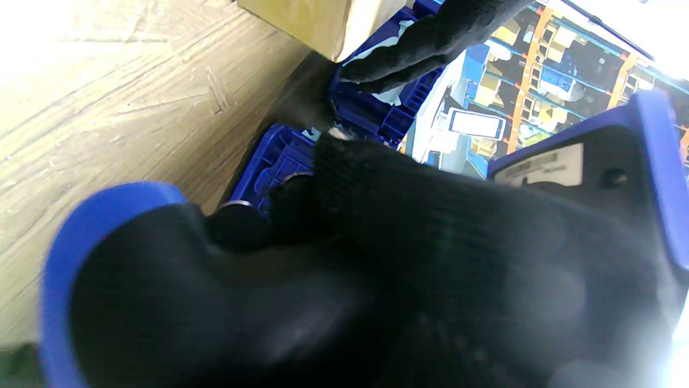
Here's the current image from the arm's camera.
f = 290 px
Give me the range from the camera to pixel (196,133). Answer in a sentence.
Looking through the camera, pixel (196,133) is about 23.2 cm away.
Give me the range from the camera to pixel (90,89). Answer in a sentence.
Looking through the camera, pixel (90,89) is about 14.0 cm away.
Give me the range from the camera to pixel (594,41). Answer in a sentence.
Looking through the camera, pixel (594,41) is about 98.2 cm away.
